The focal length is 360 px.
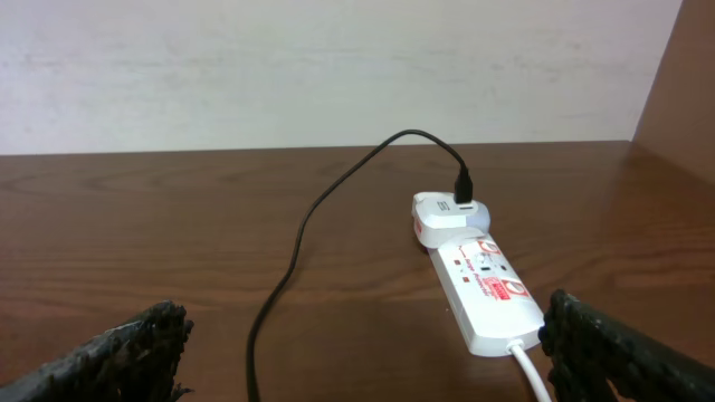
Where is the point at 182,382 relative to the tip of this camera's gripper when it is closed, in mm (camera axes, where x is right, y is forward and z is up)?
(-122, 161, -95)

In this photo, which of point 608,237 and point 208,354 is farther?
point 608,237

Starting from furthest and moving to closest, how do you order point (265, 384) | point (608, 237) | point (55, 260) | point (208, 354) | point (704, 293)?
1. point (608, 237)
2. point (55, 260)
3. point (704, 293)
4. point (208, 354)
5. point (265, 384)

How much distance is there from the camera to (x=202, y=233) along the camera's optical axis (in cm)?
40.8

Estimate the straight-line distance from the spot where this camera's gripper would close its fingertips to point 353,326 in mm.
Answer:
215

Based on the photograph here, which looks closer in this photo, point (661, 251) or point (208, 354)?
point (208, 354)

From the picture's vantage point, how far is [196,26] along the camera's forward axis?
0.513 m

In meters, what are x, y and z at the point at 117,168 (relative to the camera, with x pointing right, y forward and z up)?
(-0.361, 0.549, 0.048)

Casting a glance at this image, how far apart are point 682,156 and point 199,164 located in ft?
2.455

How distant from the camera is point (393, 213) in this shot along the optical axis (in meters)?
0.442

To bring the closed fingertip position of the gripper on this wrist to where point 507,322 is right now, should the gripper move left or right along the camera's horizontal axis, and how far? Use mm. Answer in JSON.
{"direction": "right", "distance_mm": 116}

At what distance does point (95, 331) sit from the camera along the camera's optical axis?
293mm

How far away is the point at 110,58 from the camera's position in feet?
1.719

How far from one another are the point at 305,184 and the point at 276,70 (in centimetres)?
18.9

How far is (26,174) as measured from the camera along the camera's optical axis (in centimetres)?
53.1

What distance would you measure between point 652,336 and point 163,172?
1.961 feet

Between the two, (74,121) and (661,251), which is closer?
(661,251)

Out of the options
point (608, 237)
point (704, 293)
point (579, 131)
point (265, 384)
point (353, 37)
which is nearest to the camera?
point (265, 384)

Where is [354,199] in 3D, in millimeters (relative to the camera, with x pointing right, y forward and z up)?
(1, 471, 0)

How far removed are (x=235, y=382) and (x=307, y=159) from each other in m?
0.374

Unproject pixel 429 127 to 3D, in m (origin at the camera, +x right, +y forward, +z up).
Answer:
(0.129, 0.620, 0.122)

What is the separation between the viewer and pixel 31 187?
19.62 inches

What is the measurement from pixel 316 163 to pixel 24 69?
444 mm

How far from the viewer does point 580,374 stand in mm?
81

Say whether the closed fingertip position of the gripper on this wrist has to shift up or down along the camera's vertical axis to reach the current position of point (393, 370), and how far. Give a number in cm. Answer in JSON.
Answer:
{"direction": "down", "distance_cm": 9.0}

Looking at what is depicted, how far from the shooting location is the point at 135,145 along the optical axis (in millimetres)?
592

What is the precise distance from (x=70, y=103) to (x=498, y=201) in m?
0.645
